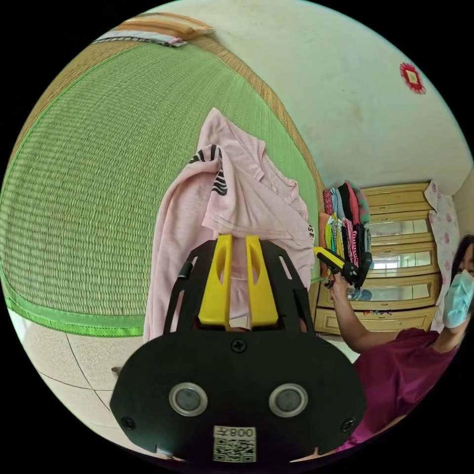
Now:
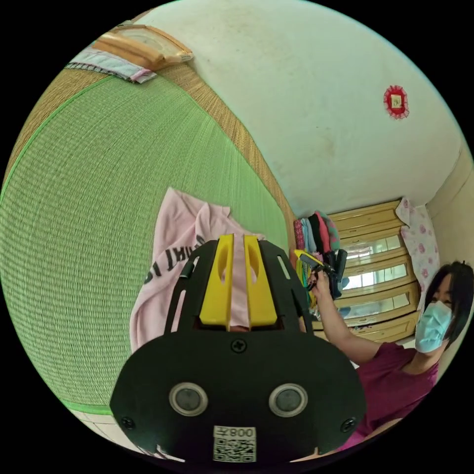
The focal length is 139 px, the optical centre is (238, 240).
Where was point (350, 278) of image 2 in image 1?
[375, 258]
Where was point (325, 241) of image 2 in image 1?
[354, 213]
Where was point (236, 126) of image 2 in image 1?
[263, 87]
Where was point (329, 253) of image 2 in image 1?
[358, 225]
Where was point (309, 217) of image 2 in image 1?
[339, 187]
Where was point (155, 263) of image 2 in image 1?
[199, 151]
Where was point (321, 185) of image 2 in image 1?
[351, 154]
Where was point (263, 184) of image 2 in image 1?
[293, 142]
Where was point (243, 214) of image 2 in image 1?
[275, 156]
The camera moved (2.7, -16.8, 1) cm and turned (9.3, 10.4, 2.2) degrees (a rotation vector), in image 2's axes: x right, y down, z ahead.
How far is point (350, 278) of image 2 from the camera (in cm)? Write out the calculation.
Same point in image 1: (375, 258)
Lens distortion: too large to triangulate
Depth by eye: about 178.7 cm
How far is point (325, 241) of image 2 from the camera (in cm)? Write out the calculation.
Same point in image 1: (354, 213)
Lens distortion: too large to triangulate
Depth by eye: about 160.1 cm
